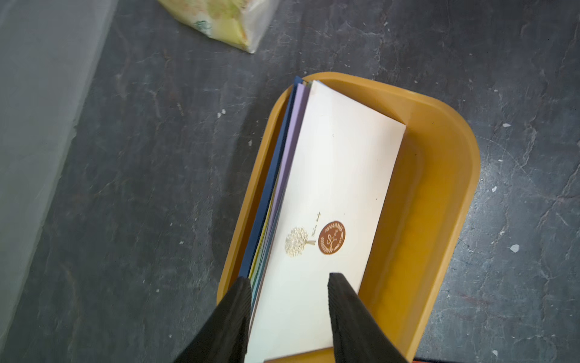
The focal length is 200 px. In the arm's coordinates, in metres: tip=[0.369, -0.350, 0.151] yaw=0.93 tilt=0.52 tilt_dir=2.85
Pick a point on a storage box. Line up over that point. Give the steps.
Storage box: at (436, 173)
Going straight down, the gripper lands at: (306, 241)
Error right in the picture ≈ 0.110 m
Error up in the picture ≈ 0.052 m
Picture right, in the arm's axes = (cos(yaw), sin(yaw)) = (cos(0.93), sin(0.93)) = (0.598, 0.802)
Picture up, in the arm's axes = (-sin(yaw), cos(yaw)) = (-0.802, 0.598)
Move = error right × picture right + error up × picture up = 0.110 × (0.598, 0.802) + 0.052 × (-0.802, 0.598) = (0.024, 0.119) m
Goal = tip + move = (0.369, -0.350) + (0.024, 0.119) = (0.393, -0.231) m
Distance to move = √(0.024² + 0.119²) = 0.121 m
Lined up before the move (within 0.02 m)? 0.121 ≥ 0.02, so no
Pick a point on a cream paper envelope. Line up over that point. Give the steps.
Cream paper envelope: at (349, 139)
Going straight down, the gripper lands at: (306, 241)
Error right in the picture ≈ 0.036 m
Error up in the picture ≈ 0.079 m
Picture right, in the arm's axes = (cos(yaw), sin(yaw)) = (cos(0.93), sin(0.93)) = (0.598, 0.802)
Picture up, in the arm's axes = (-sin(yaw), cos(yaw)) = (-0.802, 0.598)
Move = error right × picture right + error up × picture up = 0.036 × (0.598, 0.802) + 0.079 × (-0.802, 0.598) = (-0.042, 0.076) m
Goal = tip + move = (0.369, -0.350) + (-0.042, 0.076) = (0.327, -0.274) m
Distance to move = √((-0.042)² + 0.076²) = 0.087 m
Lined up before the move (within 0.02 m)? 0.087 ≥ 0.02, so no
